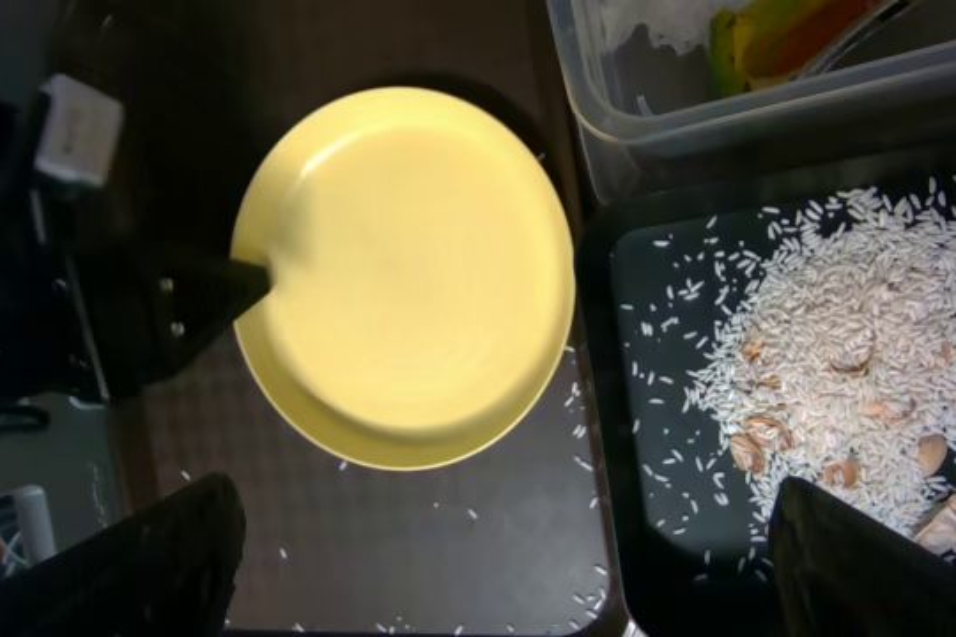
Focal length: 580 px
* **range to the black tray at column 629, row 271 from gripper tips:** 18.8 cm.
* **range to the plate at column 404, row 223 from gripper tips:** 21.9 cm.
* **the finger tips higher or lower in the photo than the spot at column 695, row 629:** Higher.
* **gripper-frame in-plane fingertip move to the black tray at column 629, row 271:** 5.9 cm to the right, then 2.0 cm down.
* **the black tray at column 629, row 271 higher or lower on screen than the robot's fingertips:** Higher.
